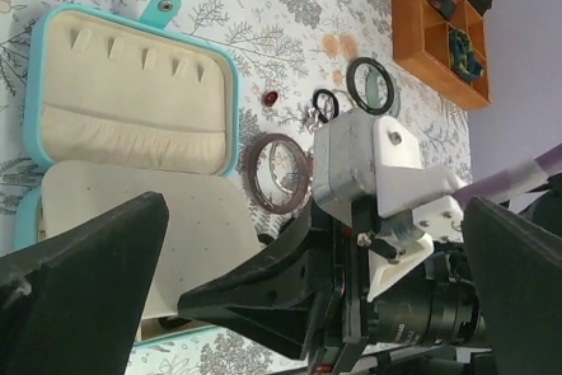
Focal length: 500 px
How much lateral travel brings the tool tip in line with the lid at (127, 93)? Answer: 13.0cm left
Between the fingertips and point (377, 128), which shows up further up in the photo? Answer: point (377, 128)
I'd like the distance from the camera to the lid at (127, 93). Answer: ~34.4cm
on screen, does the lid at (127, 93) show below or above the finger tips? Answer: above
